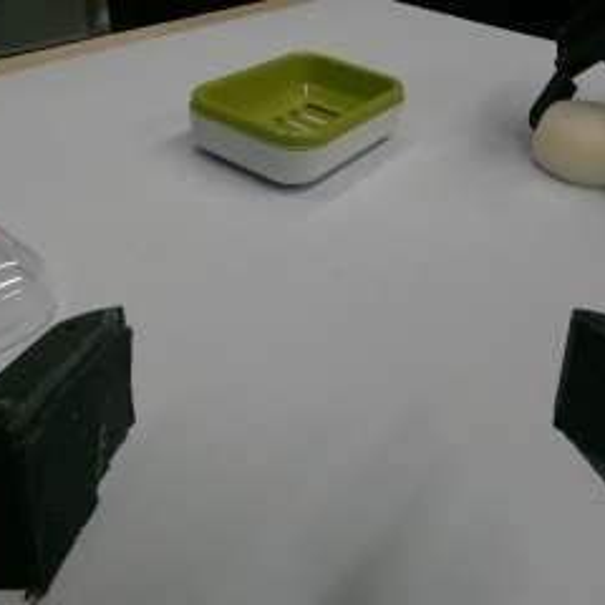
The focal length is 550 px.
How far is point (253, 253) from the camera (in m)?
0.280
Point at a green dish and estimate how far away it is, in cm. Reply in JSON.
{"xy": [296, 114], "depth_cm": 38.8}
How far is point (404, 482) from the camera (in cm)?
19.4
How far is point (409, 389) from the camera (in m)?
0.224
